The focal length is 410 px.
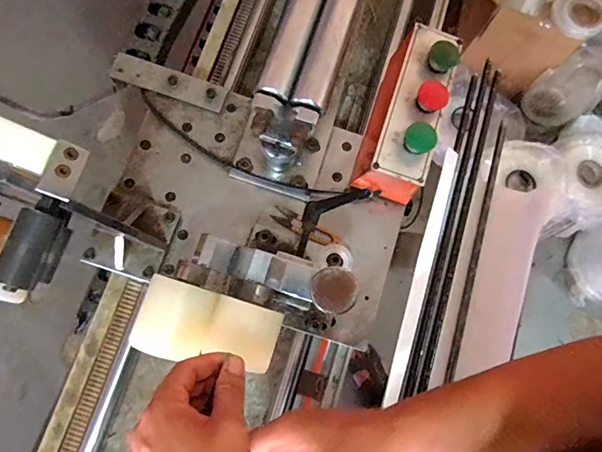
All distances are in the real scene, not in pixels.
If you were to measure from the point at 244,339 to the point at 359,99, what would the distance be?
482 millimetres

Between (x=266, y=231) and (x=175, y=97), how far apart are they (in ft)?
0.798

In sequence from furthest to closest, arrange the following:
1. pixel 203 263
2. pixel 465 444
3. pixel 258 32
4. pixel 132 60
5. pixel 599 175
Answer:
pixel 599 175 > pixel 258 32 > pixel 132 60 > pixel 203 263 > pixel 465 444

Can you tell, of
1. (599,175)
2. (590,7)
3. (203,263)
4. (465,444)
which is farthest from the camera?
(599,175)

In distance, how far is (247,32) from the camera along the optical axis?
69.7 cm

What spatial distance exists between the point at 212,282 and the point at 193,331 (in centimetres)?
6.2

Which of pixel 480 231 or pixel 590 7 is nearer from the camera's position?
pixel 480 231

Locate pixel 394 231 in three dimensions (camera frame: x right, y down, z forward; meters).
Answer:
(0.136, 0.008, 0.605)

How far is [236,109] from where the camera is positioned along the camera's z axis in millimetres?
615

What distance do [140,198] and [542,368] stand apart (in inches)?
20.06

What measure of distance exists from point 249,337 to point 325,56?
0.326 meters

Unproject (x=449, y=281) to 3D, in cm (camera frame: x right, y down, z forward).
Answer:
(20.9, 7.8, 58.5)

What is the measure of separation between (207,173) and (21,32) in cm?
139.4

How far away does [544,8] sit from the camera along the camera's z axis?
1286 mm

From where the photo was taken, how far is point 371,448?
325 mm

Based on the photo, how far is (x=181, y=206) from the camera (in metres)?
0.586

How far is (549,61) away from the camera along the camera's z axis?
134.3 cm

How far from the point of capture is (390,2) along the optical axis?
2.524 ft

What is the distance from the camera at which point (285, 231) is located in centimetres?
58.4

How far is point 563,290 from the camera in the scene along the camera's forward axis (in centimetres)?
149.8

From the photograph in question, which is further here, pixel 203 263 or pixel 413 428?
pixel 203 263

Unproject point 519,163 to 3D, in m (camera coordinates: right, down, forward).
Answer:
(0.706, -0.201, 1.337)

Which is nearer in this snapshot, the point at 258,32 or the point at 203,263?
the point at 203,263
